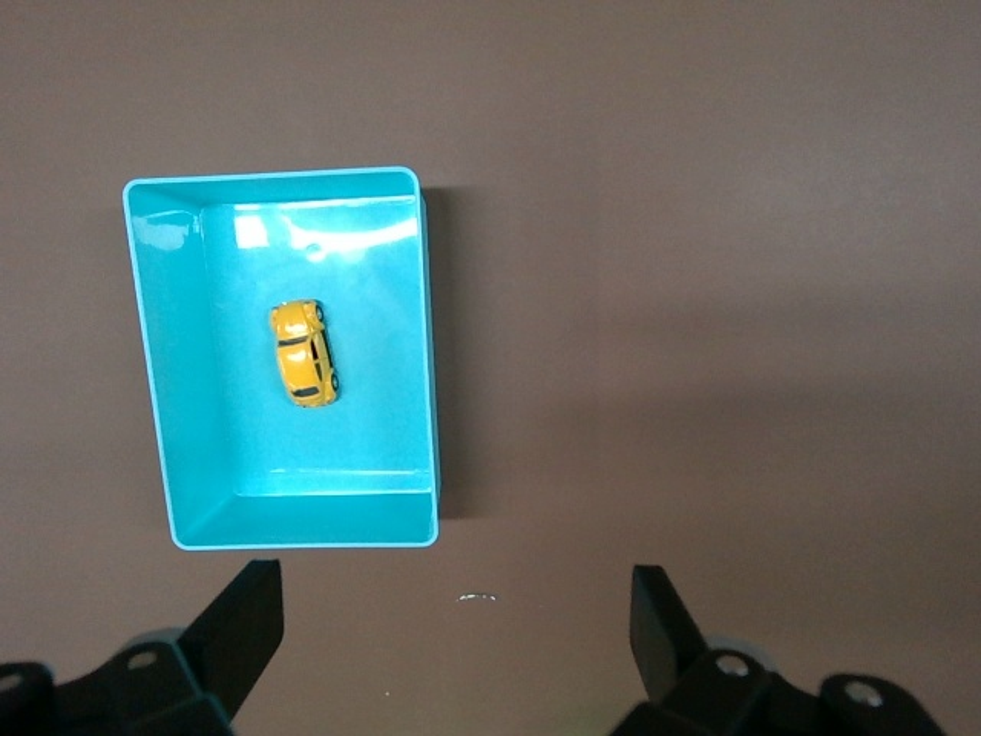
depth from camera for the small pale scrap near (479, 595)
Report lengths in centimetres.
64.0
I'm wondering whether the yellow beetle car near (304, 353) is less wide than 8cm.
yep
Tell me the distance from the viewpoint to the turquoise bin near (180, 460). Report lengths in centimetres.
53.8
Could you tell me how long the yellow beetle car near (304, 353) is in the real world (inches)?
4.0
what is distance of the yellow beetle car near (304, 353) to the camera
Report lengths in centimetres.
56.6
